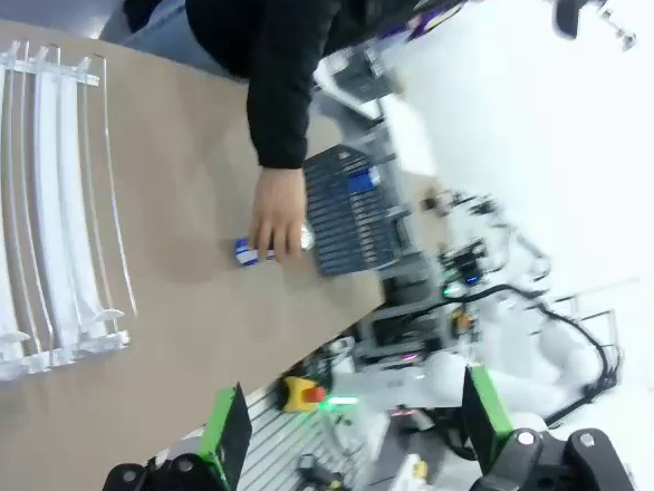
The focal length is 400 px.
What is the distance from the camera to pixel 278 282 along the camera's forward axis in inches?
30.62

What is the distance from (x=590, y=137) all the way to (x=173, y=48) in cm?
342.6

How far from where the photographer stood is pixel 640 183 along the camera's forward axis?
8.965 ft

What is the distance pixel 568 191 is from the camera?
3.07m

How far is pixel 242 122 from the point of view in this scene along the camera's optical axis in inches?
31.17

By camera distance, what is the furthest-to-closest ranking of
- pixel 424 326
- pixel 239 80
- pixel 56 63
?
pixel 424 326, pixel 239 80, pixel 56 63

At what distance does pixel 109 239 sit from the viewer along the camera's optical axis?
47.1cm

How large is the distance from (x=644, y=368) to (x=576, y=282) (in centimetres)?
114.6

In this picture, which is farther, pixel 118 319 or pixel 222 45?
pixel 222 45

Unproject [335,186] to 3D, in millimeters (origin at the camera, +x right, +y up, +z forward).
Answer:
(18, 129, 883)

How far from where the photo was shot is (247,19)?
0.67m

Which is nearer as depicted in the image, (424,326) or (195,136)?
(195,136)

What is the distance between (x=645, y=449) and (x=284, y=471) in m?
2.93

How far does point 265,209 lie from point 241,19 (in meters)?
0.39

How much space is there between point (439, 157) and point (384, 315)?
1672 mm

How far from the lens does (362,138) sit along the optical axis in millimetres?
3486

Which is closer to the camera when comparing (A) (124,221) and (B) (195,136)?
(A) (124,221)

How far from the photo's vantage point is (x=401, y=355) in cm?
278.1

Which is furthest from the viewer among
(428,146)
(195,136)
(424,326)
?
(428,146)

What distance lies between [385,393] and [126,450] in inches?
27.74

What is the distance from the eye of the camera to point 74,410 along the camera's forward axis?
14.26 inches

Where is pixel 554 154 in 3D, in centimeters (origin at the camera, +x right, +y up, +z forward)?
(196.9, 80.9, 309.3)

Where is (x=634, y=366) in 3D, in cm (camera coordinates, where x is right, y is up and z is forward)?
(286.2, -110.5, 288.2)
